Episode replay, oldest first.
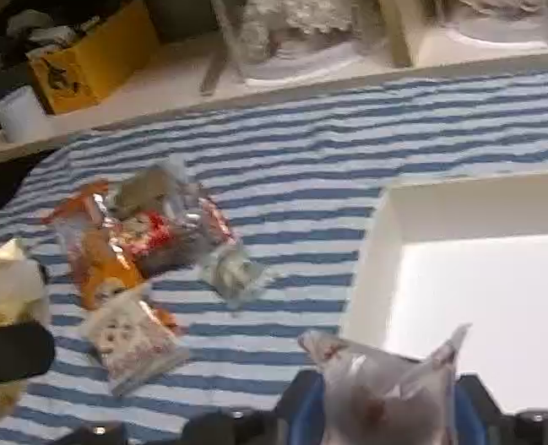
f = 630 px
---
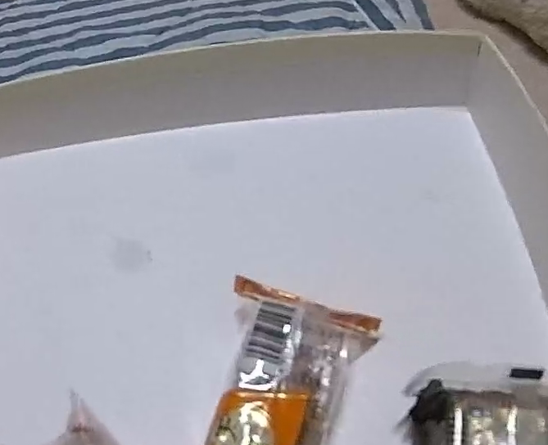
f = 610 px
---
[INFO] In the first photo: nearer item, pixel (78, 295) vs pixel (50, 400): pixel (50, 400)
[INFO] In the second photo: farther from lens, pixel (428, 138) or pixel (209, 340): pixel (428, 138)
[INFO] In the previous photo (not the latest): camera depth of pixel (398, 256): 41.1 cm
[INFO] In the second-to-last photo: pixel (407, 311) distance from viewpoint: 38.4 cm
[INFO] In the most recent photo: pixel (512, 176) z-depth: 30.2 cm
